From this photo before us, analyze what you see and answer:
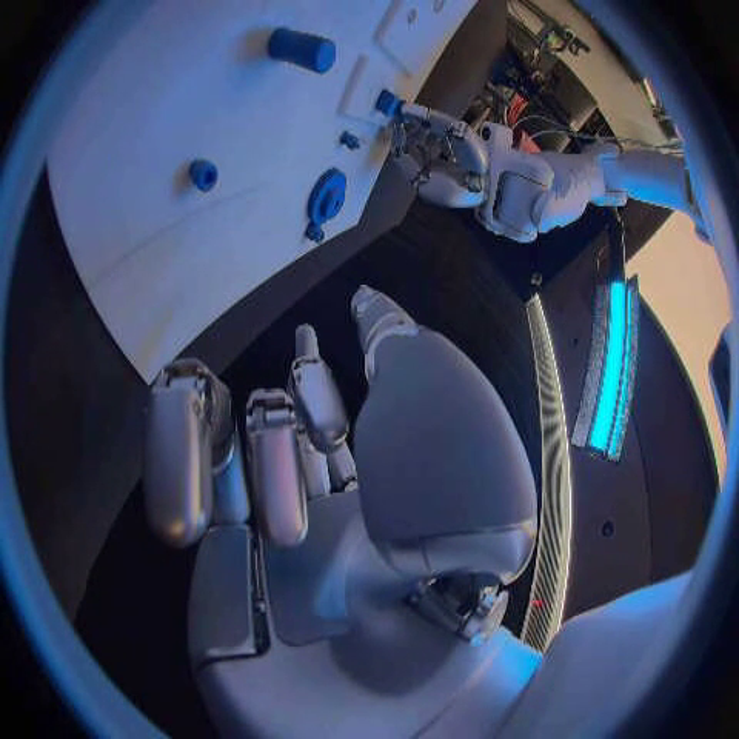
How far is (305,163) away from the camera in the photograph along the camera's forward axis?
0.514 ft

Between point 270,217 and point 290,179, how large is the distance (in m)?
0.035

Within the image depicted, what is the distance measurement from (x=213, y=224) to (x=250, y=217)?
3.8cm

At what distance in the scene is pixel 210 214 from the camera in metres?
0.106

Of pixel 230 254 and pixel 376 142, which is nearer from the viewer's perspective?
pixel 230 254

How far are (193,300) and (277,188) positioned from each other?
11.0cm

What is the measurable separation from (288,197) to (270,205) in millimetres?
24

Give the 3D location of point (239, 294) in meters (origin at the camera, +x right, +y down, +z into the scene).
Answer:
(-0.139, -0.067, 0.201)

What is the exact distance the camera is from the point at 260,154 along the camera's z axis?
0.355 feet

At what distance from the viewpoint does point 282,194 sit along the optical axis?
0.529 ft

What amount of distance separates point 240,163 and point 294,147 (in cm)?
5.5

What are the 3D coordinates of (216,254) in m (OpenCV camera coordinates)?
(-0.123, -0.076, 0.136)

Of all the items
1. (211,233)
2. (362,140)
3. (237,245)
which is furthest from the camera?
(362,140)

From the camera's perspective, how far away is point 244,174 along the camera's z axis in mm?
109

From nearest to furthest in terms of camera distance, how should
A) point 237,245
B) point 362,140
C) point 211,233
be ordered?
point 211,233
point 237,245
point 362,140

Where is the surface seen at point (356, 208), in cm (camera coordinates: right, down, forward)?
(-1.4, -23.0, 32.7)

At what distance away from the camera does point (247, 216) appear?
141 millimetres

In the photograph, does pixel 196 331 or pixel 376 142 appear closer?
pixel 196 331

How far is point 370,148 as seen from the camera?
0.222m

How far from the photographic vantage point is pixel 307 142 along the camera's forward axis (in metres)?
0.138

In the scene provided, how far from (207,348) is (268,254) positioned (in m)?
0.115

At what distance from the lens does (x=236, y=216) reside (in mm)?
131
